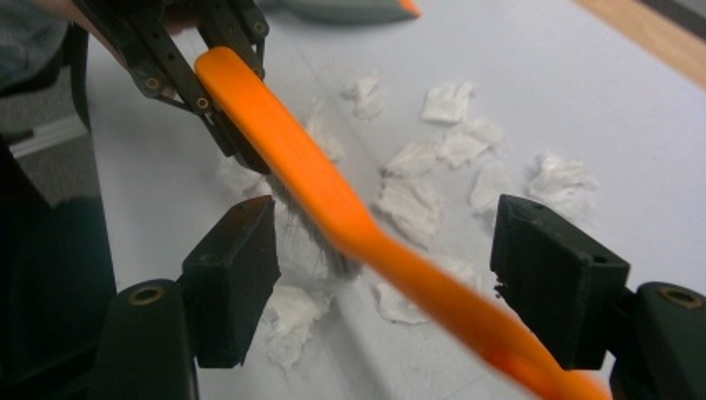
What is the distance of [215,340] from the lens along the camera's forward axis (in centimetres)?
7.0

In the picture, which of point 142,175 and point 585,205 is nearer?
point 585,205

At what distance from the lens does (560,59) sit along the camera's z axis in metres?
0.347

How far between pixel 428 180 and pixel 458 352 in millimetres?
120

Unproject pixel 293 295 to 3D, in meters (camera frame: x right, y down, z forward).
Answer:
(-0.035, 0.058, 0.218)

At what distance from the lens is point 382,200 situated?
264 millimetres

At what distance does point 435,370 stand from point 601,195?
181 millimetres

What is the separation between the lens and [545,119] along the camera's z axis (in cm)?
30.7

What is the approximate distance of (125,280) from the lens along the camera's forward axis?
0.787 ft

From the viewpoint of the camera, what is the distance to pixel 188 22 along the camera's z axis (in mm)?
179

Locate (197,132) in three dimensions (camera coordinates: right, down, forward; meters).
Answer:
(-0.131, -0.057, 0.306)

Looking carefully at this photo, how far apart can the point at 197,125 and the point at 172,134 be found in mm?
21

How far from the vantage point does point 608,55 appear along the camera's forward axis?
349mm

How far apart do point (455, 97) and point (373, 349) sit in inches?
8.73

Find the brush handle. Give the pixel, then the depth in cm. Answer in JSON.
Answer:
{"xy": [333, 200], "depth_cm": 15.8}

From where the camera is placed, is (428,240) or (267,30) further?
(428,240)

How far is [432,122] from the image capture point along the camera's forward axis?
1.009 feet

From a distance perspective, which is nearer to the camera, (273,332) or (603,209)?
(273,332)
